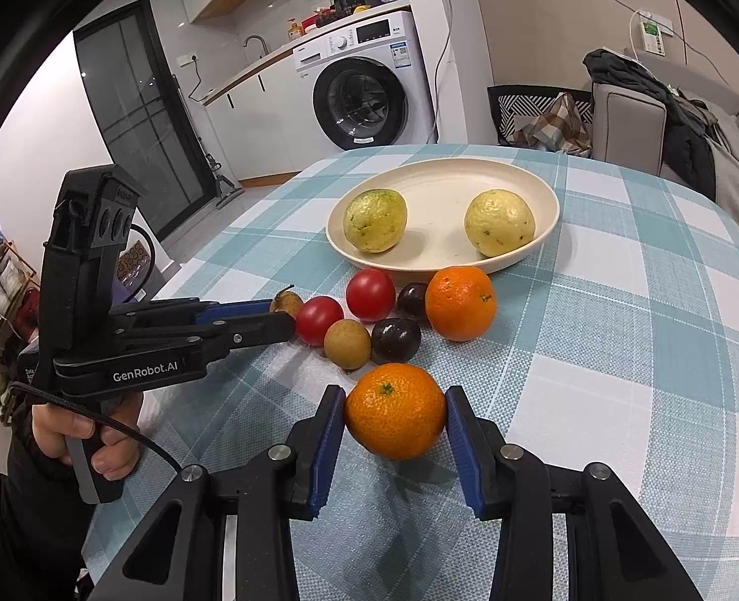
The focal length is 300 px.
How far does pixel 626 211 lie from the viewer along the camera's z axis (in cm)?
20.9

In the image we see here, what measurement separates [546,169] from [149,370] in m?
0.411

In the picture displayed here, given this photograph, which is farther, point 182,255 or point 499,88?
point 182,255

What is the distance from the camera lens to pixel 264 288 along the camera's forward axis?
0.262 metres

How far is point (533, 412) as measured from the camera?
0.123 m

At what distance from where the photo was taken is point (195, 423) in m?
0.173

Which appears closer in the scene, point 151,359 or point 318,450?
point 318,450

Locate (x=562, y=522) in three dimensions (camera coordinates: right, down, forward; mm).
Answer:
(78, 90, 79)

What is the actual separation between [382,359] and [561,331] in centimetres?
10.6

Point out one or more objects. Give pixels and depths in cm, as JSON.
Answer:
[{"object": "brown longan", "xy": [347, 344], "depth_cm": 15.9}]

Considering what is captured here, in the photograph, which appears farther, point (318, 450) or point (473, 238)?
point (473, 238)

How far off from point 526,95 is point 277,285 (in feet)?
5.101

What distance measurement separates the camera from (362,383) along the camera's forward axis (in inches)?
4.50

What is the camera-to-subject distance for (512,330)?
160 millimetres

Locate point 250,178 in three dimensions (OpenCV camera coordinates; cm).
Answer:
(-95.0, -96.6, 212.8)

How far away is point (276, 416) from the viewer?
0.535 ft

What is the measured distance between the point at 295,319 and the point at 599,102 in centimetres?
108.5

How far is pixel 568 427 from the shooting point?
111 mm
